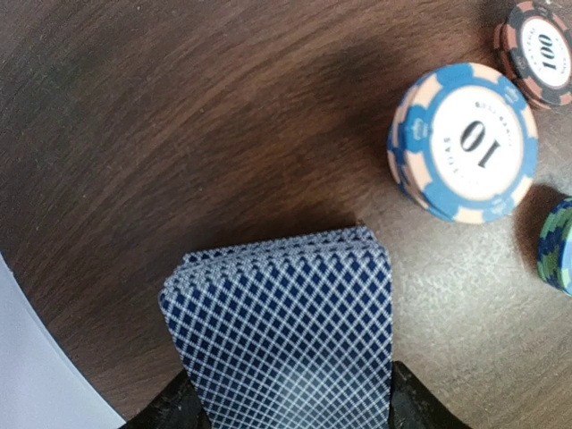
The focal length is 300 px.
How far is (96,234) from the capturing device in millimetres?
97

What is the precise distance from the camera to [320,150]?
0.293ft

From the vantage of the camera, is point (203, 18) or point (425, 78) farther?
point (203, 18)

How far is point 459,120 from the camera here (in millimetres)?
60

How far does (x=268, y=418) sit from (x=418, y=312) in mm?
64

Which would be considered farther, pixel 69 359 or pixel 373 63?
pixel 69 359

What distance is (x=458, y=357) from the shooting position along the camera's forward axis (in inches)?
4.15

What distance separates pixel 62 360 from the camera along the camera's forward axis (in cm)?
11.1

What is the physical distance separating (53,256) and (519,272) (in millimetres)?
194

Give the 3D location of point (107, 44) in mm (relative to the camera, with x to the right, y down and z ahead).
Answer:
(-68, -65, 81)

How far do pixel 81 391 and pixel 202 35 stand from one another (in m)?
0.171

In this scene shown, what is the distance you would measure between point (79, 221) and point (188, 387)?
7.5 centimetres

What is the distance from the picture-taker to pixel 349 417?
7.9cm

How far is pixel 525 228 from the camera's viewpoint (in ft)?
0.305

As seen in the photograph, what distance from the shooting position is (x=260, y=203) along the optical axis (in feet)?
0.306

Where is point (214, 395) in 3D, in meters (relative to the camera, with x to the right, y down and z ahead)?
(-0.023, 0.048, 0.074)
